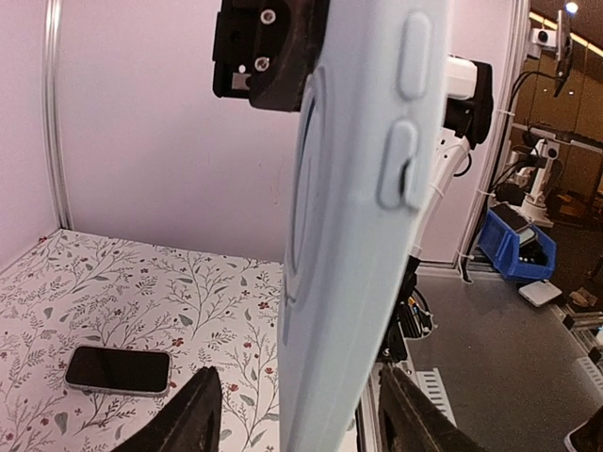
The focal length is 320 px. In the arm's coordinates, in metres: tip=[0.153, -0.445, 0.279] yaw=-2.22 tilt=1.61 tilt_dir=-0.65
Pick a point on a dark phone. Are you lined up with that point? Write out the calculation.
Dark phone: pixel (97, 369)
Where the gripper would land if it went straight down: below the image
Offset right in the image ≈ -0.240 m
Offset up in the image ≈ 0.168 m
Image right, in the arm's axes = (cos(yaw), sin(yaw)) = (cos(-2.22), sin(-2.22)) = (-0.605, -0.797)
Image up, in the arm's axes = (-sin(yaw), cos(yaw)) = (0.797, -0.605)
Move = offset right × image right + offset up × image up = -0.240 × (-0.605, -0.797) + 0.168 × (0.797, -0.605) = (0.279, 0.090) m
New position = tip + move = (0.153, -0.445) + (0.279, 0.090) = (0.432, -0.355) m
Distance to move = √(0.279² + 0.090²) = 0.293 m
Lined up (within 0.02 m)? 0.293 ≥ 0.02, so no
